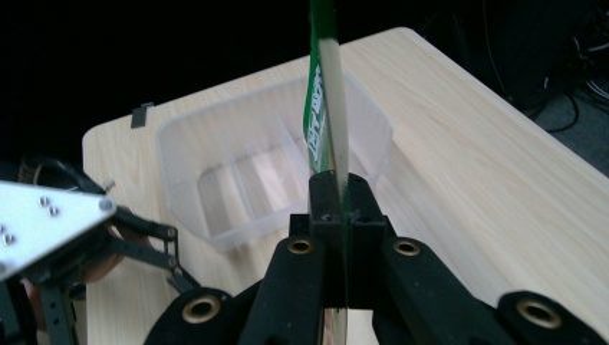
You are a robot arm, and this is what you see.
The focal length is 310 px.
From this vantage point, how far off is pixel (x=456, y=45) (meters)? 1.321 m
How much farther from the camera is pixel (x=524, y=122) than pixel (x=509, y=189) (meters)? 0.061 m
Camera-to-pixel (x=437, y=46) range (meters)? 1.405 m
If you measured from the camera, how much farther would pixel (x=23, y=147) be than pixel (x=128, y=141) (meters)? 0.466 m
